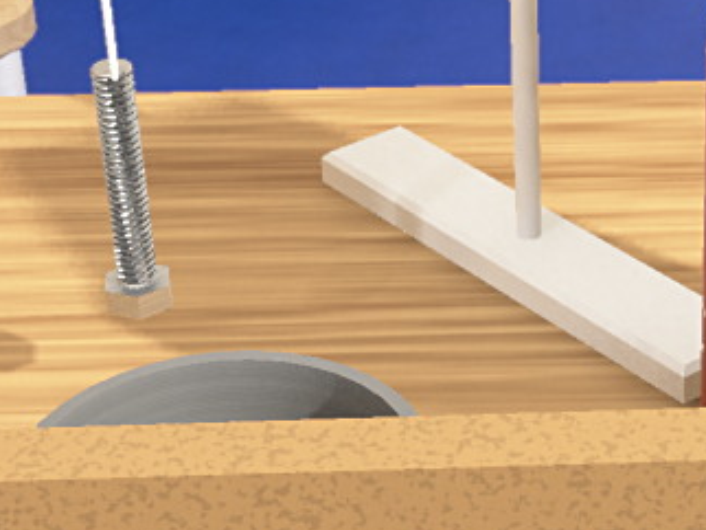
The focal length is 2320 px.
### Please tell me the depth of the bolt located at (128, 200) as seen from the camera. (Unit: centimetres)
55.8 centimeters.

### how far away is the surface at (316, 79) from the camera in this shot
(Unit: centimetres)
233.8 centimeters.

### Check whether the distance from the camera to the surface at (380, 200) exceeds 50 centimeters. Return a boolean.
True

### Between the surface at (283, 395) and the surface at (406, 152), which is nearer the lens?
The surface at (283, 395).

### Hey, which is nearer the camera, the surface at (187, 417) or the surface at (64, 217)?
The surface at (187, 417).

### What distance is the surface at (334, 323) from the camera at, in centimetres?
63.1 centimeters.

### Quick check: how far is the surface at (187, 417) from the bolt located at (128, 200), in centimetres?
15.2 centimeters.

